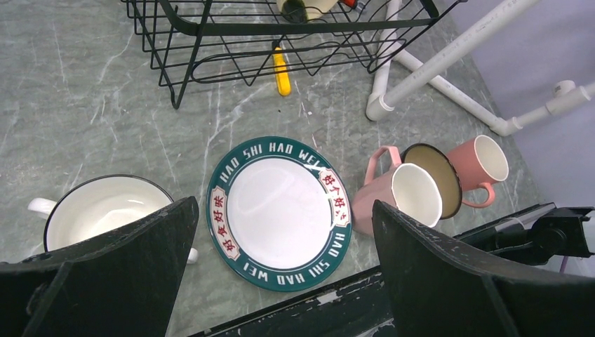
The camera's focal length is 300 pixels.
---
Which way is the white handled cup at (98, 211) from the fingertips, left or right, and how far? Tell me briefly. Looks like 7.3 inches left.
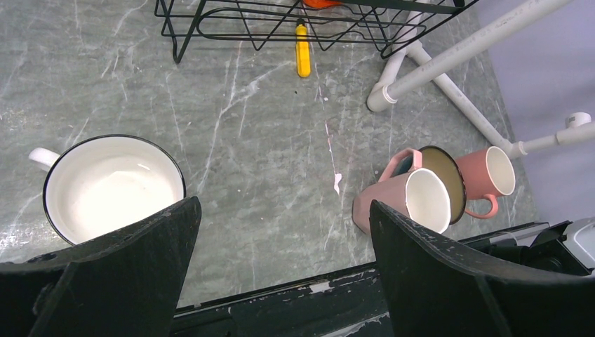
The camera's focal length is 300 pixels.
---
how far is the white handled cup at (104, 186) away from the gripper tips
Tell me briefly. Distance is 9.0 inches.
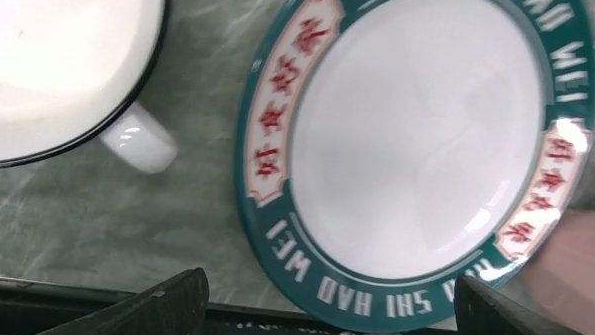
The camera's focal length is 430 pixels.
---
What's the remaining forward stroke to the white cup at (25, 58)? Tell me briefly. 2.1 inches in the pointing direction.
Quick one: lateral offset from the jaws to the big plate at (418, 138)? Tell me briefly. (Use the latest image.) Probably 1.6 inches right.
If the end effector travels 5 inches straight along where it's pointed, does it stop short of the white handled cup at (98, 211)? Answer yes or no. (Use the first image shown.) no
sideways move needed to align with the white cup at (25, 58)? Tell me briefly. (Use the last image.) 4.0 inches left to line up with the white cup at (25, 58).
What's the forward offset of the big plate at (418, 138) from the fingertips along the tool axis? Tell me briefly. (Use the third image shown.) Something like 3.8 inches.
